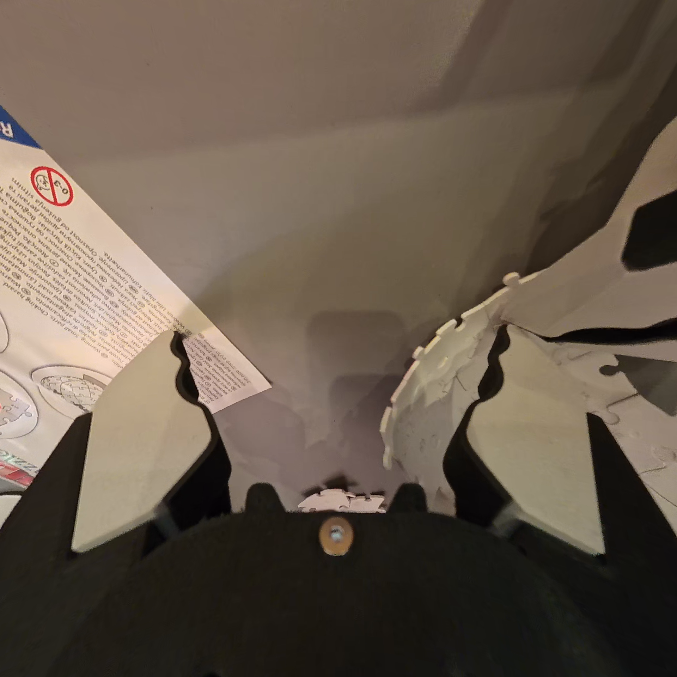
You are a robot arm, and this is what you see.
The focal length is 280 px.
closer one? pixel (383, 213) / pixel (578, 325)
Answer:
pixel (578, 325)
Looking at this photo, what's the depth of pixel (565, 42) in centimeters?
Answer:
about 7.9 centimeters
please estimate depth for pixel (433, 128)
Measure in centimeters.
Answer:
about 9.0 centimeters
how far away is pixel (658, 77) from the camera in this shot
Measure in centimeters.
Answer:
about 8.4 centimeters
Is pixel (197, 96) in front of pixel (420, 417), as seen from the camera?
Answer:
yep
